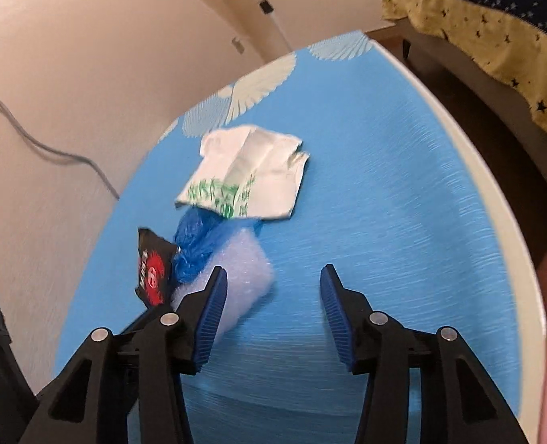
**Which object has the greater depth, point (81, 104) or the packet at pixel (152, 270)?
Options: point (81, 104) | the packet at pixel (152, 270)**
point (81, 104)

**Am I right that the bubble wrap at pixel (245, 266) is closer to the camera than point (117, 74), or not?
Options: Yes | No**
Yes

**Along the viewing direction, how far away is point (336, 326)?
Options: 17.6 cm | 8.8 cm | 25.0 cm | 12.4 cm**
8.8 cm

**Between point (336, 326) and point (117, 74), how far is it?
Options: 97.4 cm | 58.8 cm**
58.8 cm

**Give me the range from the camera to point (366, 98).
Options: 75.9 cm | 19.6 cm | 30.8 cm | 48.3 cm**
19.6 cm

**Is point (234, 222) farther from the camera than point (335, 100), or is it the other way around?
Options: point (234, 222) | point (335, 100)**
point (335, 100)

